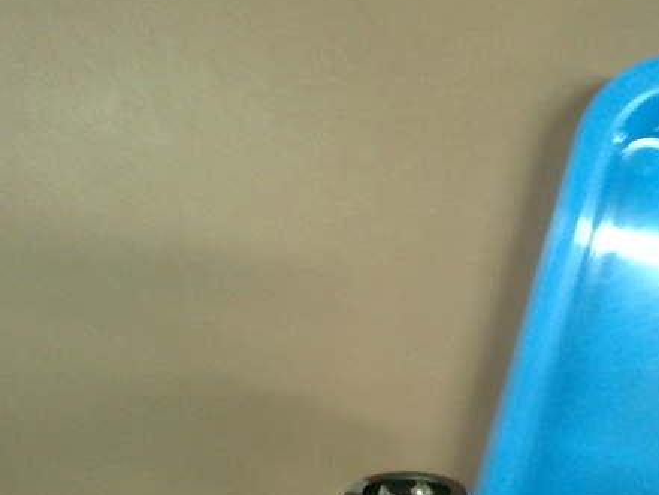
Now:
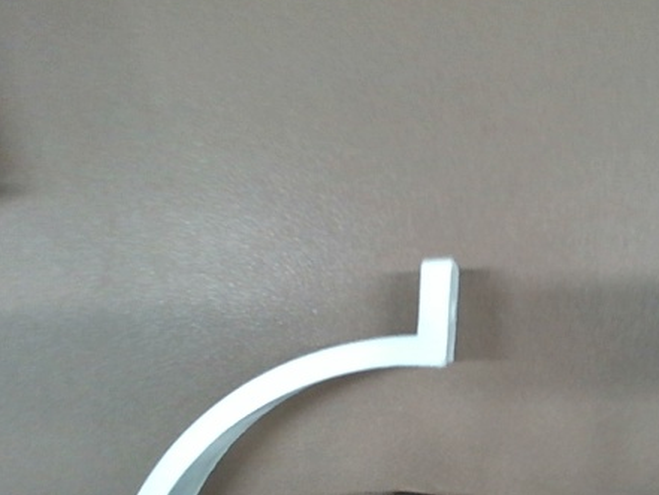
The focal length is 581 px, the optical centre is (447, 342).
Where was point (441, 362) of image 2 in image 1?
out of view
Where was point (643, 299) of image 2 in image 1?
[2, 48]
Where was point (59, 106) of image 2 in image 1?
out of view
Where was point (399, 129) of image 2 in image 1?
out of view
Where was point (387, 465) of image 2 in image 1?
out of view
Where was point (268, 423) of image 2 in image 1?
out of view
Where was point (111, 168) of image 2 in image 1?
out of view
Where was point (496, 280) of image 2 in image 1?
out of view
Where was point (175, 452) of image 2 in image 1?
out of view
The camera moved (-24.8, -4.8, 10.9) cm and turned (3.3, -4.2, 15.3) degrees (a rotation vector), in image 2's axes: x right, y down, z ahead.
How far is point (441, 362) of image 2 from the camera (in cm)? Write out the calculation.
Match in image 1: out of view, so can't triangulate
Depth by eye: about 13.5 cm
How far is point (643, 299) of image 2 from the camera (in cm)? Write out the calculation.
Match in image 1: (2, 48)
Lens distortion: small
Corrected for the turn = (2, 48) rotated by (-3.3, 4.2, -15.3) degrees = (22, 215)
Shift in x = 22 - 643 = -621 px
Pixels from centre = 22 - 447 = -425 px
Depth = (focal length * move right - pixels from centre * move ahead) / shift = (581 * (-24.8) - (-425) * 10.9) / (-621) = (-14408.8 - (-4632.5)) / (-621) = -9776.3 / (-621) = 15.7 cm
